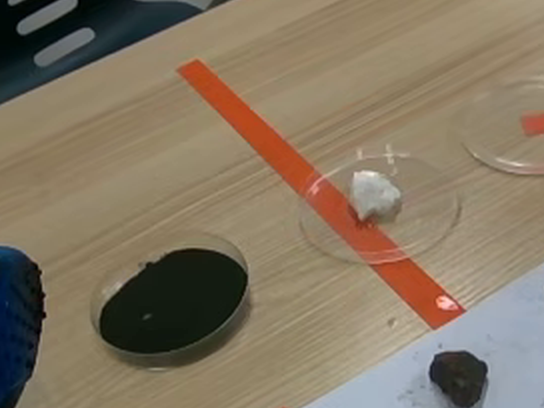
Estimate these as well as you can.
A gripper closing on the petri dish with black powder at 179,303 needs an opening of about 8.7 cm.
